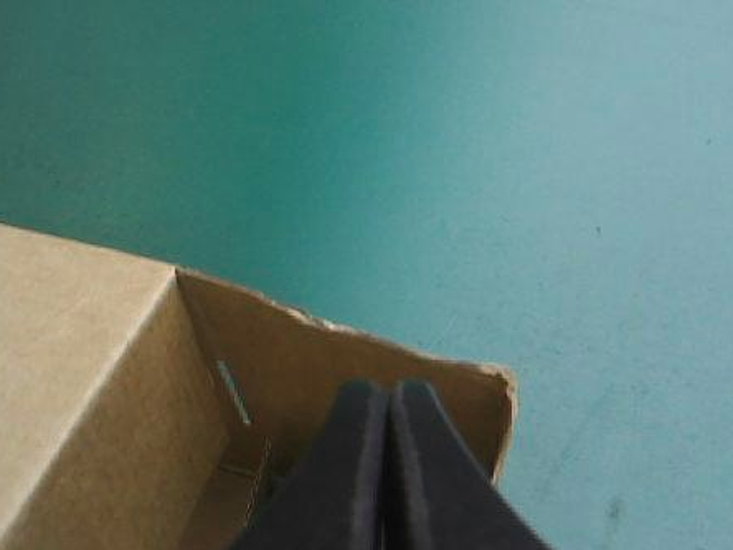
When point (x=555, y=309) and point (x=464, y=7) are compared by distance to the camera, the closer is point (x=555, y=309).
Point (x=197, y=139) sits 49.6 cm from the camera.
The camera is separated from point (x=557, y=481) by 38.8 cm.
